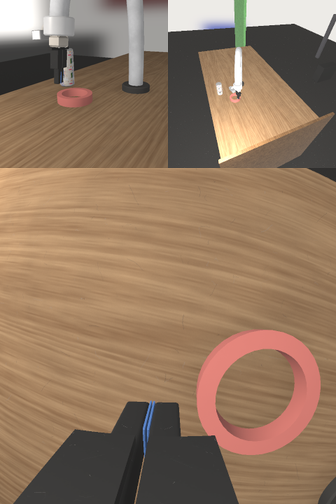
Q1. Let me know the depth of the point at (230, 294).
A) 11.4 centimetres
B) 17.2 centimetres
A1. B) 17.2 centimetres

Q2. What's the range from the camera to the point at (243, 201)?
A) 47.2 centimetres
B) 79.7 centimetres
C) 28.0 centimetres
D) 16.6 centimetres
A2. D) 16.6 centimetres

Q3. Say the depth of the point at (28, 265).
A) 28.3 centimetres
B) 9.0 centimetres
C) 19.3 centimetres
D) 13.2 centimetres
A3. C) 19.3 centimetres

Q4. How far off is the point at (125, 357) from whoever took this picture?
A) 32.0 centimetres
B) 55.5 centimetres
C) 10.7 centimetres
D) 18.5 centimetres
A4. D) 18.5 centimetres

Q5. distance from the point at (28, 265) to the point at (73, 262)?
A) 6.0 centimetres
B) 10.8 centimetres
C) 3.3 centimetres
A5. A) 6.0 centimetres

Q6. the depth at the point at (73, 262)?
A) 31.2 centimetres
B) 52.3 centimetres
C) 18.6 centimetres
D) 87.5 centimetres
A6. C) 18.6 centimetres

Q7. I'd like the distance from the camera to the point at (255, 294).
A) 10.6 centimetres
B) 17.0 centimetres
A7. B) 17.0 centimetres

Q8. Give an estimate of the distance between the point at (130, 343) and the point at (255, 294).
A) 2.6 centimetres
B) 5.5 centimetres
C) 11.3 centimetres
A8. C) 11.3 centimetres

